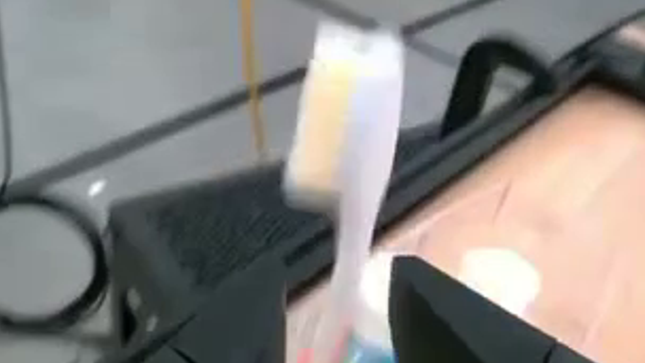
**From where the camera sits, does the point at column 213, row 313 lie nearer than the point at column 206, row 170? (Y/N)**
Y

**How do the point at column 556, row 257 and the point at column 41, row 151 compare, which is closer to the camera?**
point at column 556, row 257

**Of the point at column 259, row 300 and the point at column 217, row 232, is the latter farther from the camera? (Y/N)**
Y

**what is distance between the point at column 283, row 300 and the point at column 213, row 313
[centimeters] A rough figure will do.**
1

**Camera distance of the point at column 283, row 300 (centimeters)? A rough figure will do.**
9

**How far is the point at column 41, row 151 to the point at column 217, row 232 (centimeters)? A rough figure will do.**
120

